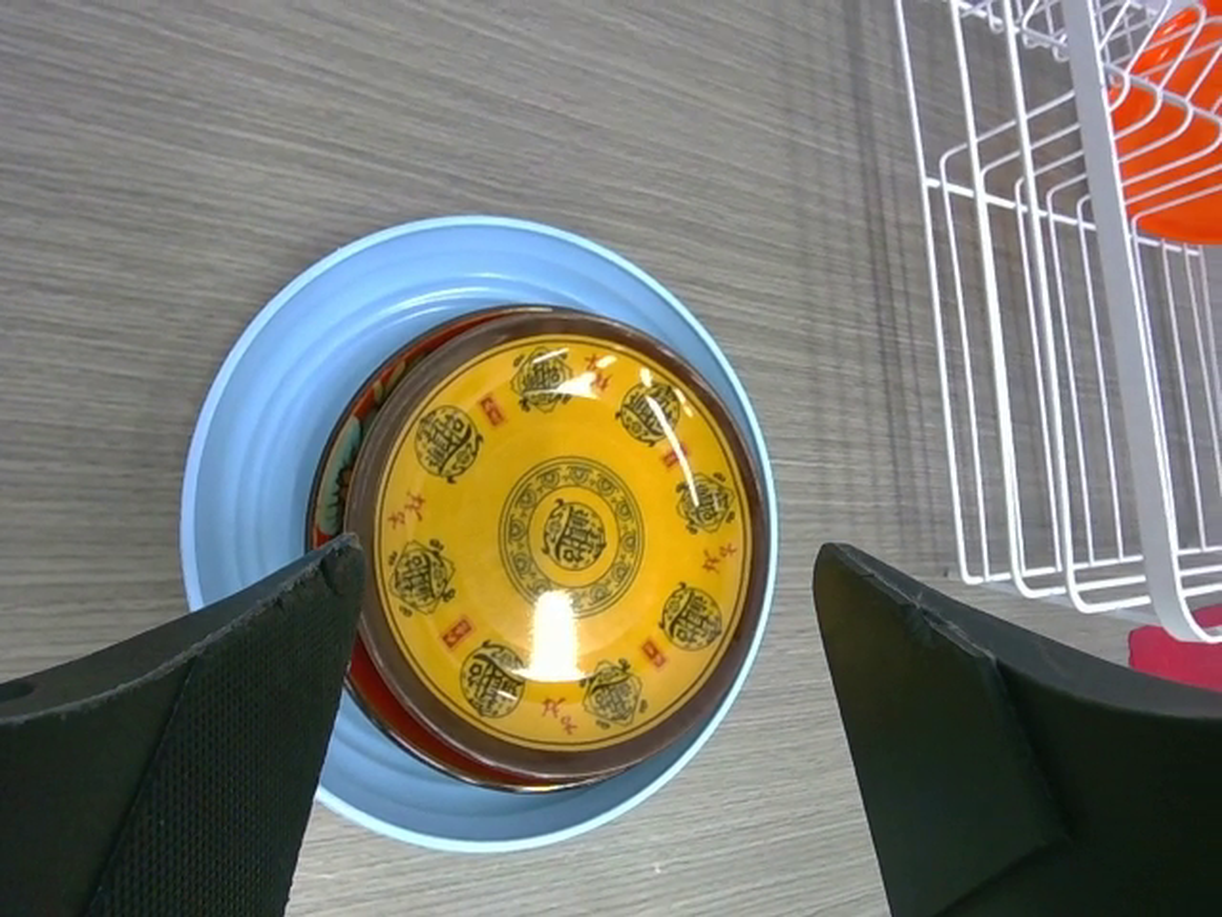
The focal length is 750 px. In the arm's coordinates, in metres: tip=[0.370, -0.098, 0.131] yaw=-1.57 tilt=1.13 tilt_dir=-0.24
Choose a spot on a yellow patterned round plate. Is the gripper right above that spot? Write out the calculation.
Yellow patterned round plate: pixel (558, 501)
Where the gripper would land: (457, 575)
Offset right in the image ~ 0.033 m
Offset up in the image ~ 0.025 m
Image right, in the arm's axes = (cos(yaw), sin(yaw)) = (cos(-1.57), sin(-1.57)) = (0.001, -1.000)
Image up, in the arm's axes = (-sin(yaw), cos(yaw)) = (1.000, 0.001)
Move = offset right * image right + offset up * image up = 0.033 * (0.001, -1.000) + 0.025 * (1.000, 0.001) = (0.025, -0.033) m
Target = tip + move = (0.370, -0.098) + (0.025, -0.033) = (0.395, -0.131) m
Length of the move = sqrt(0.025**2 + (-0.033)**2) = 0.041 m
Lined up (within 0.02 m)? 0.041 >= 0.02, so no
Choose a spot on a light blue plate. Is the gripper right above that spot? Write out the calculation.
Light blue plate: pixel (287, 381)
Where the gripper would land: (457, 575)
Offset right in the image ~ -0.054 m
Offset up in the image ~ 0.056 m
Image right, in the arm's axes = (cos(yaw), sin(yaw)) = (cos(-1.57), sin(-1.57)) = (0.001, -1.000)
Image up, in the arm's axes = (-sin(yaw), cos(yaw)) = (1.000, 0.001)
Move = offset right * image right + offset up * image up = -0.054 * (0.001, -1.000) + 0.056 * (1.000, 0.001) = (0.056, 0.054) m
Target = tip + move = (0.370, -0.098) + (0.056, 0.054) = (0.426, -0.044) m
Length of the move = sqrt(0.056**2 + 0.054**2) = 0.078 m
Lined up (within 0.02 m)? 0.078 >= 0.02, so no
